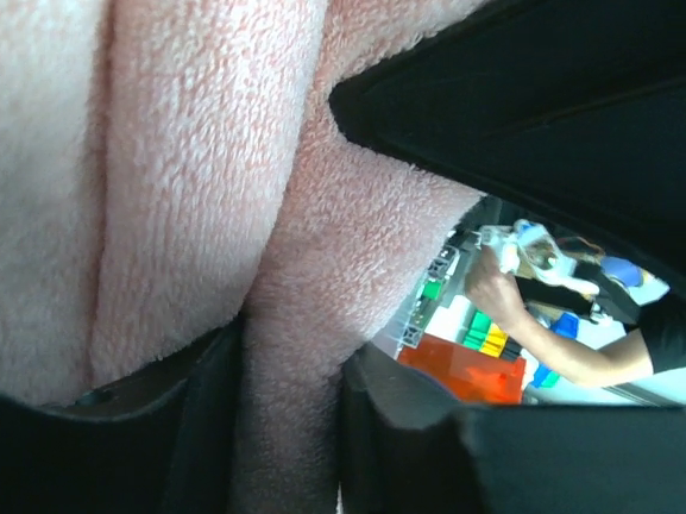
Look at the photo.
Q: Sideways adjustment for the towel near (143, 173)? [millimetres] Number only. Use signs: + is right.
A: -24
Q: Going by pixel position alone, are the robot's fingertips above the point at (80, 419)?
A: yes
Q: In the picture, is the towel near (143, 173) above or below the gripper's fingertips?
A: above
